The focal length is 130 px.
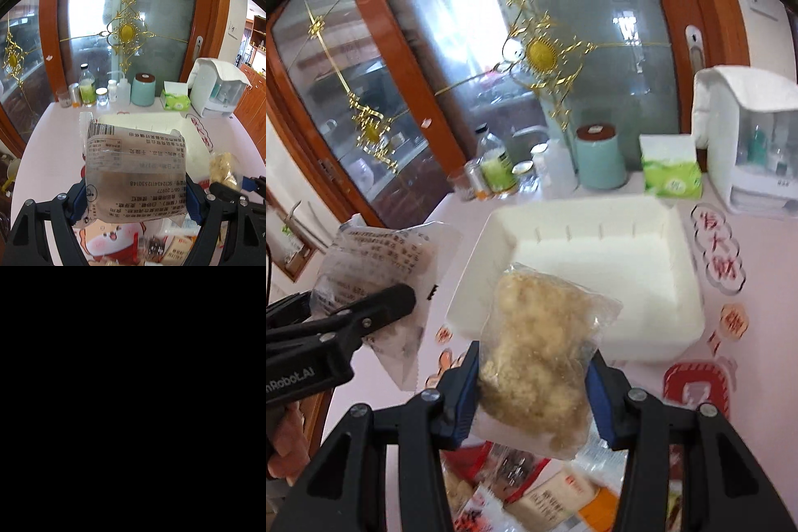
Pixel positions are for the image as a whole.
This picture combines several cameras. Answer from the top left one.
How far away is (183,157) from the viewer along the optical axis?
95 mm

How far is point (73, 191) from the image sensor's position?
75 millimetres

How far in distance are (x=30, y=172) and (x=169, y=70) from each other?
30.13 inches

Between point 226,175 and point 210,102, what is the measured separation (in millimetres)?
469

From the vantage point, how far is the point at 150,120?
436mm

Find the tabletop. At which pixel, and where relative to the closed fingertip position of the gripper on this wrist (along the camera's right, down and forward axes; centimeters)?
(54, 159), offset (-27.6, 4.9, 23.9)

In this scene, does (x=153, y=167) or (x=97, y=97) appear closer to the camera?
(x=153, y=167)

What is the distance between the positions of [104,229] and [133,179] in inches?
11.04

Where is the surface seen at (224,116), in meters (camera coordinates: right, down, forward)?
(0.517, -0.099, 0.576)

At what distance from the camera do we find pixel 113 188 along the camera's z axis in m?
0.08

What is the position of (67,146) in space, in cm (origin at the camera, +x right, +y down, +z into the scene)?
(-23.6, 4.5, 41.1)

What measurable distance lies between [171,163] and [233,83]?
611mm

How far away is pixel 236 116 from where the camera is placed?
163.0 cm

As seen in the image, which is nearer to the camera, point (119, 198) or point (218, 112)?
point (119, 198)

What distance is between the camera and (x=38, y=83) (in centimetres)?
126.2

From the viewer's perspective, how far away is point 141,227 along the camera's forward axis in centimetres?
25.6

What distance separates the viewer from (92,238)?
0.22 metres

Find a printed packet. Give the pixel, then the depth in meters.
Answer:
[135, 174], 0.081 meters

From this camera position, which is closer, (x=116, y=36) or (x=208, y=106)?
(x=116, y=36)
